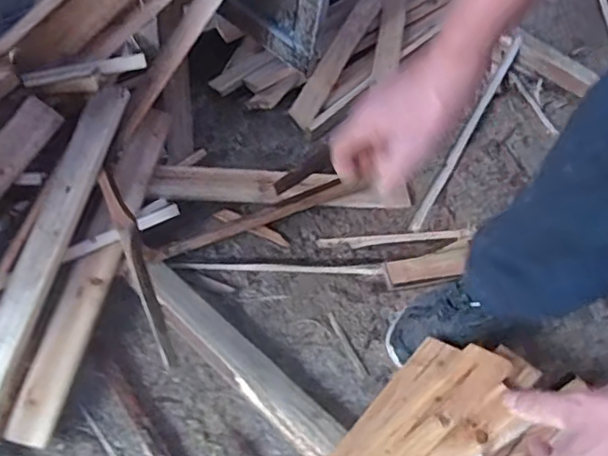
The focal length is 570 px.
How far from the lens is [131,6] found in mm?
730

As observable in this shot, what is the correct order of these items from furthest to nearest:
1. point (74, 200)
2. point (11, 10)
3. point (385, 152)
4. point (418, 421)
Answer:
point (11, 10), point (74, 200), point (418, 421), point (385, 152)

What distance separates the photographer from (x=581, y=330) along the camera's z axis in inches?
34.86

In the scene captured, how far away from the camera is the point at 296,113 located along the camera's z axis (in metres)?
1.007

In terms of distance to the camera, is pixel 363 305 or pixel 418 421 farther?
pixel 363 305

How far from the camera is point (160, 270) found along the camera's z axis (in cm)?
79.4

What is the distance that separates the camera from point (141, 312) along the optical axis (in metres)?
0.789

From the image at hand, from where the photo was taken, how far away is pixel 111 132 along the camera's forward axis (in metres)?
0.715

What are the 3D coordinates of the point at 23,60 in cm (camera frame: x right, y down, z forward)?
(-37.2, -22.1, 71.7)

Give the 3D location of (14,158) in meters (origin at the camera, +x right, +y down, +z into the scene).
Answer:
(-0.374, -0.090, 0.696)

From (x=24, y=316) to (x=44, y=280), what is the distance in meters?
0.050

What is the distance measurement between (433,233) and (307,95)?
12.77 inches

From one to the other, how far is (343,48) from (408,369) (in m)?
0.591

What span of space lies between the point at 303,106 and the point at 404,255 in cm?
31.5

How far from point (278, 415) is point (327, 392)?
0.098 metres

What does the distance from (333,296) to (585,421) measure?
47.1 centimetres

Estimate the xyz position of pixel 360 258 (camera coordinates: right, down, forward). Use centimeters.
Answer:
(8.3, 4.8, 89.1)

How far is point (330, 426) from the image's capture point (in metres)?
0.711

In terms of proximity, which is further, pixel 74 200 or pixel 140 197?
pixel 140 197

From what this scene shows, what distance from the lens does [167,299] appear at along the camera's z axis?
0.760 meters

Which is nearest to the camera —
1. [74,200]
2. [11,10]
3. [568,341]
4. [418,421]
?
[418,421]

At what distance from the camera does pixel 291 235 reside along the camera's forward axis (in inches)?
35.22

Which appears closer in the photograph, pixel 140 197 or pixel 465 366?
pixel 465 366
